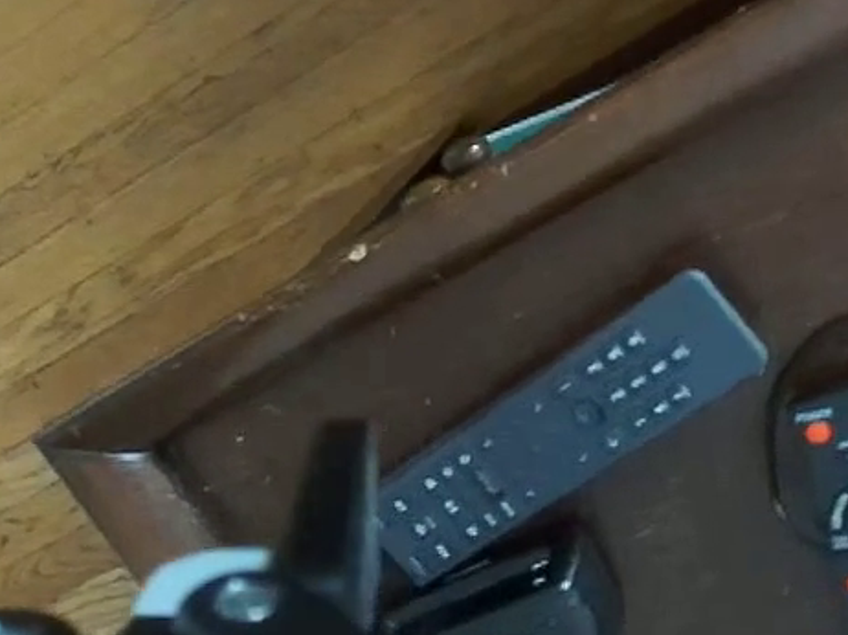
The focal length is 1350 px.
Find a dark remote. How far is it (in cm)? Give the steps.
Position in the image: (667, 360)
Opposite edges: (528, 378), (595, 478)
Span in the image = sqrt((595 - 528)^2 + (478 - 378)^2) = 120 px
Physical span ≈ 4.6 cm
Depth = focal length * physical span / span in the image = 1350 * 4.6 / 120 = 51.7 cm
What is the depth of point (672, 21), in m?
1.127
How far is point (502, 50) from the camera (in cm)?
115.7
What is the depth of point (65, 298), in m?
1.308
